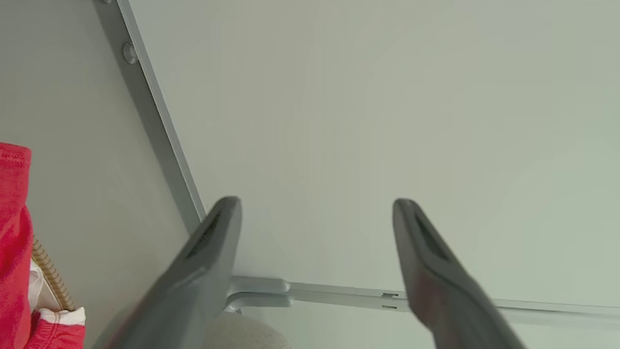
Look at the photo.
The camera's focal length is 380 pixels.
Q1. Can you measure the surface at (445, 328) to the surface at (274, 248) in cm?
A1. 78.9cm

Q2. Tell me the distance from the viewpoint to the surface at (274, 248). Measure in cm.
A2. 84.4cm

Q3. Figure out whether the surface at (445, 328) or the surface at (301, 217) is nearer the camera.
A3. The surface at (445, 328)

